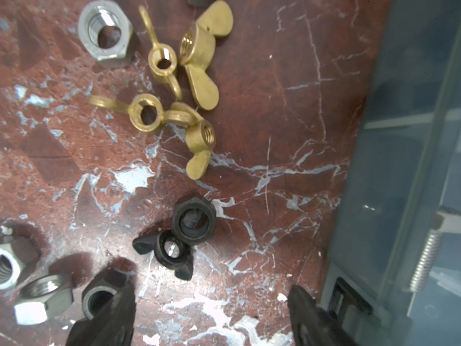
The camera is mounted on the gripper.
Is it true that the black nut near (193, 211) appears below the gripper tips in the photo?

No.

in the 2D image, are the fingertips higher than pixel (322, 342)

Yes.

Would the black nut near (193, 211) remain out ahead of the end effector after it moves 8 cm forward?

no

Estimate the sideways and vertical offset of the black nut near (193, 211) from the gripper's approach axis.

It's 0.8 cm to the left and 2.0 cm up.

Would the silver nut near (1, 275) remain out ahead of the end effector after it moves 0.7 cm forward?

yes

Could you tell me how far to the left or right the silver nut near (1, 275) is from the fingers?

From here, 11.4 cm to the left.

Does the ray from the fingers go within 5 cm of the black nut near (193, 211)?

yes

